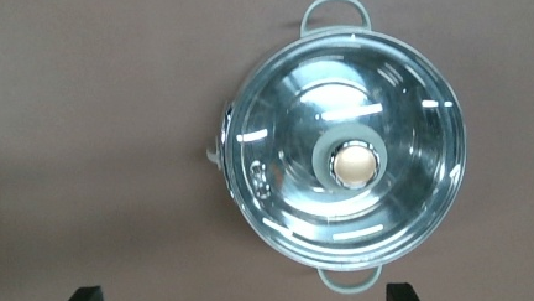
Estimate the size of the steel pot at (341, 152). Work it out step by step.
Real size ≈ 24.4 cm
Edges: (265, 241), (424, 57)
Size in pixels = √((424 - 265)² + (241 - 57)²) = 243 px
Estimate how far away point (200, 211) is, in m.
0.616
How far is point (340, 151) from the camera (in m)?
0.426
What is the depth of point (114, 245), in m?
0.619
